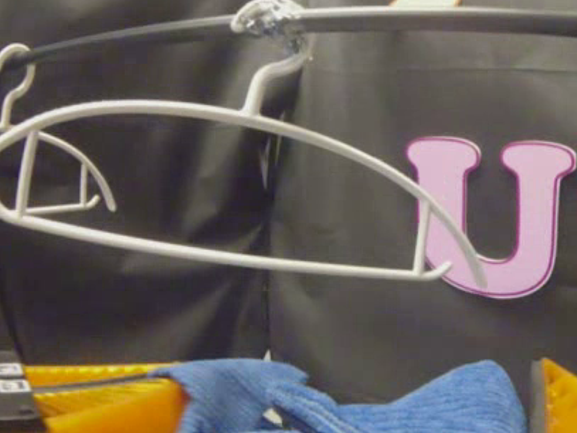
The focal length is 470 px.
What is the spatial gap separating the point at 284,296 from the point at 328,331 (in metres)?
0.14

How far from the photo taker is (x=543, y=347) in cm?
60.4

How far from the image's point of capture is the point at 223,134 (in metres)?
0.93

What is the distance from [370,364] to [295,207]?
38.6cm

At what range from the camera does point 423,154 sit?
30.10 inches

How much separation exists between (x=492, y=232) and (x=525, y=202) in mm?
79

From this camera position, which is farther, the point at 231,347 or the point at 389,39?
the point at 231,347

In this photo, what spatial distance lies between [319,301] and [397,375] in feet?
0.74

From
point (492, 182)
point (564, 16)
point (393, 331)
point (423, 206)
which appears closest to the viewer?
point (564, 16)

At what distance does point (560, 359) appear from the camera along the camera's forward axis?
58.4cm

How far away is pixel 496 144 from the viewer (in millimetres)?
656

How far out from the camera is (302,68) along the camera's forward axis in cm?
101.0

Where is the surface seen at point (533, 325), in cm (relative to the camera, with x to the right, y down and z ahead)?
(36.6, 20.6, 61.6)

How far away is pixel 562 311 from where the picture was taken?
582 mm

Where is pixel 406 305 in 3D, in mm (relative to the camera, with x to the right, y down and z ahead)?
(201, 182, 778)

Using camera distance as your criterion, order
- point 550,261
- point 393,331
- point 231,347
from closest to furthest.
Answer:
point 550,261 → point 393,331 → point 231,347

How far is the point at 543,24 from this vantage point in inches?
8.70

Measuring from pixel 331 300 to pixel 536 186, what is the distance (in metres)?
0.47

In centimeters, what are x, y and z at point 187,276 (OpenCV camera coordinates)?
(-20.4, 12.7, 86.5)

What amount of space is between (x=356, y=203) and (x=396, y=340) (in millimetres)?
297

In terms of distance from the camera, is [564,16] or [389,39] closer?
[564,16]

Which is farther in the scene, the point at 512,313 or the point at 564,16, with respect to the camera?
the point at 512,313

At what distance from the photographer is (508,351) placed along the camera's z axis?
64.6 centimetres
